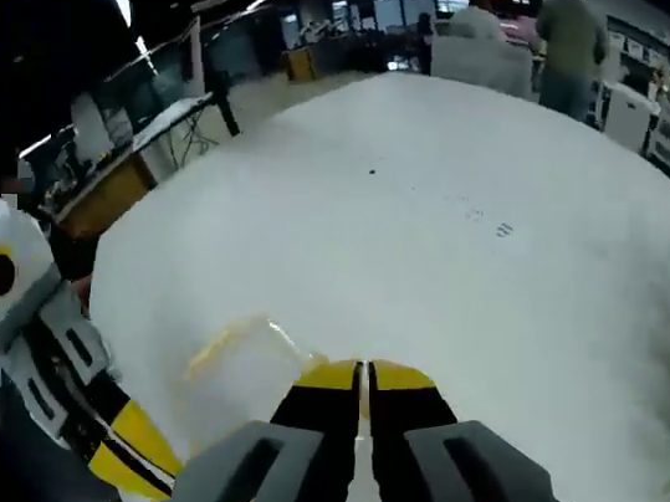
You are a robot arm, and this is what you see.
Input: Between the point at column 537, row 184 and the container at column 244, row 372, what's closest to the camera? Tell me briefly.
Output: The container at column 244, row 372 is nearer the lens.
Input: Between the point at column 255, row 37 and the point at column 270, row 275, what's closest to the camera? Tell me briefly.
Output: The point at column 270, row 275 is nearer the lens.
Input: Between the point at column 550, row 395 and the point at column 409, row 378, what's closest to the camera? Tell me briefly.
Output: The point at column 409, row 378 is nearer the lens.
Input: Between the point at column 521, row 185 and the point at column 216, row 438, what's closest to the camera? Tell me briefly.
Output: The point at column 216, row 438 is nearer the lens.
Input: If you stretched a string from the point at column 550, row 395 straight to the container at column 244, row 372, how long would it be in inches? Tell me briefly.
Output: Roughly 11.4 inches.
